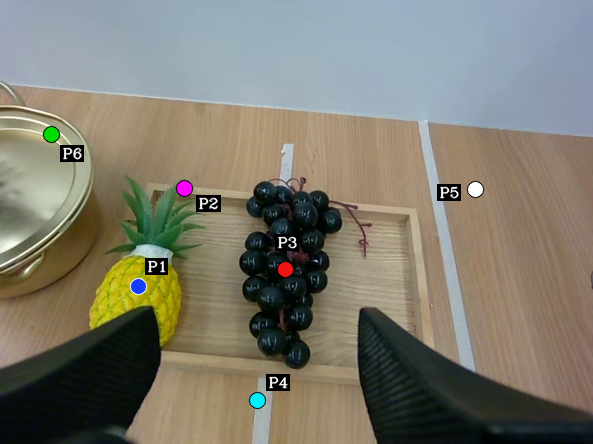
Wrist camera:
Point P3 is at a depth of 28.4 cm.
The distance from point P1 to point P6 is 17.1 cm.
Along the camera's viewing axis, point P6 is 30.7 cm out.
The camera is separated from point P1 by 24.7 cm.
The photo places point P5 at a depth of 39.5 cm.
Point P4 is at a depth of 27.3 cm.
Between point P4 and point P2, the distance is 20.1 cm.
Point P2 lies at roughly 34.5 cm from the camera.
